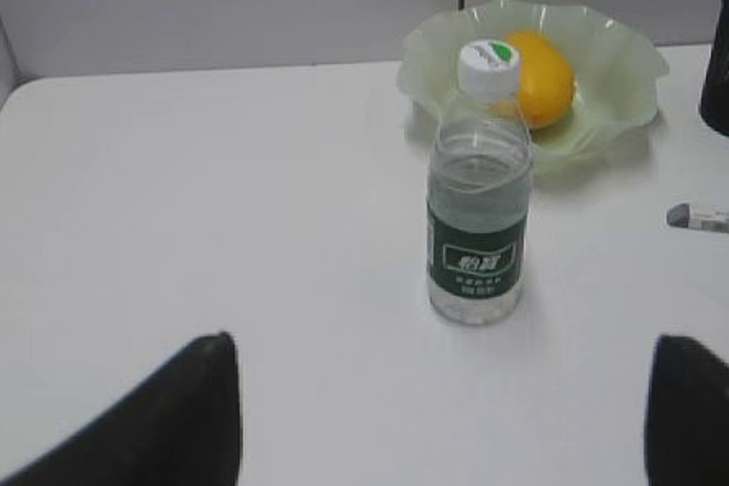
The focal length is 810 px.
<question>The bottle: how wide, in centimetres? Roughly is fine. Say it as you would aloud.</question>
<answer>Six centimetres.</answer>
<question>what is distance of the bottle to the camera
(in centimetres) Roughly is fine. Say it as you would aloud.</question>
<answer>Forty-three centimetres.</answer>
